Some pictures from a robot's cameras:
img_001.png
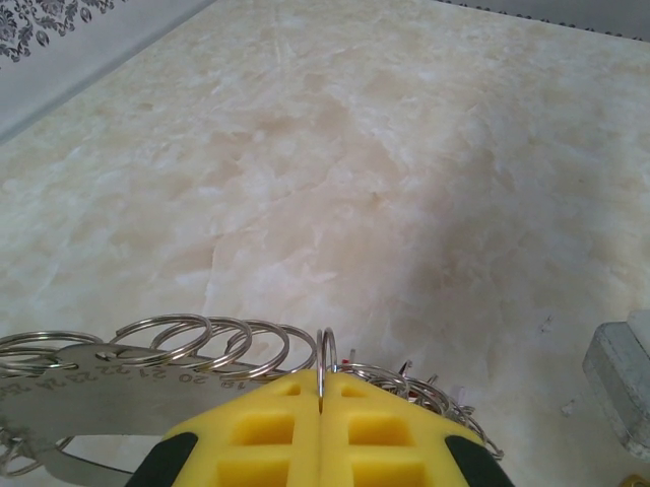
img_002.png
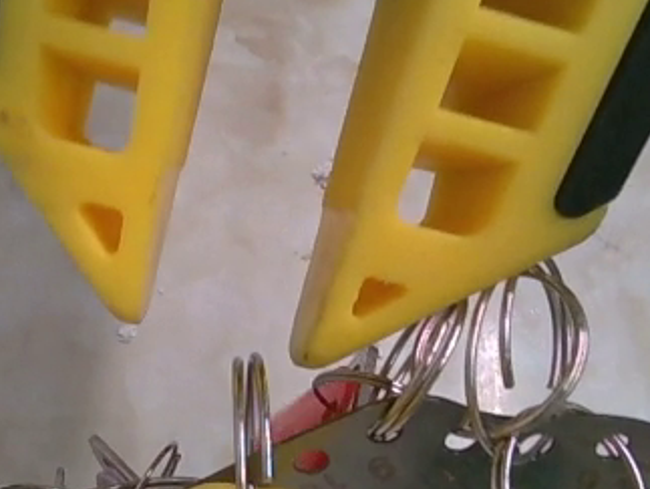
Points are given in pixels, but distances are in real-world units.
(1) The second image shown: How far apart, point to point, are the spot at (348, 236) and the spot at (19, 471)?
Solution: 14.8 cm
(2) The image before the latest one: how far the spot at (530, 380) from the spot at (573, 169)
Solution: 20.7 cm
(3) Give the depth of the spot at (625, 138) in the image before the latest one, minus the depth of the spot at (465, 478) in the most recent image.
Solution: 26.4 cm
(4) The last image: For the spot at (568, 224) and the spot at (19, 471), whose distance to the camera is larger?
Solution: the spot at (19, 471)
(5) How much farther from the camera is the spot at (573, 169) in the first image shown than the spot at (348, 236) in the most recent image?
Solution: 25.9 cm
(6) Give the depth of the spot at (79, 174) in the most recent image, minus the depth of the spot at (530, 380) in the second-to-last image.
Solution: -15.4 cm
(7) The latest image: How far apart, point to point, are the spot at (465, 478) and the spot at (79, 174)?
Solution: 6.3 cm
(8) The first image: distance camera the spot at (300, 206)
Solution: 32.5 cm
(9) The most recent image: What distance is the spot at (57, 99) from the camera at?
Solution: 8.5 cm
